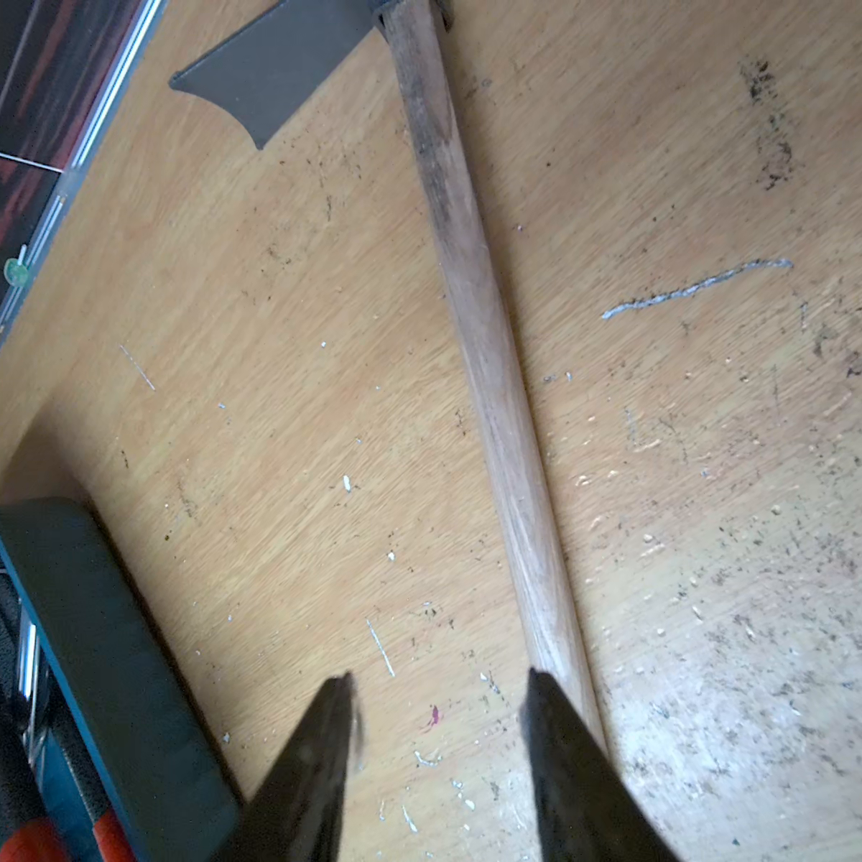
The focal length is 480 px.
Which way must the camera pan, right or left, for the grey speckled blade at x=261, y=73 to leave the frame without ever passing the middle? right
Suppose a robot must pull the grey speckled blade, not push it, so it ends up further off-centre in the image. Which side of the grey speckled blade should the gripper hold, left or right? left
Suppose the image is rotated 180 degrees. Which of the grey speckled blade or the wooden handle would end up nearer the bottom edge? the grey speckled blade
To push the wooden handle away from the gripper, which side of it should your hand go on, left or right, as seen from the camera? left
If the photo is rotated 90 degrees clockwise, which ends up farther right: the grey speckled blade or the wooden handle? the grey speckled blade
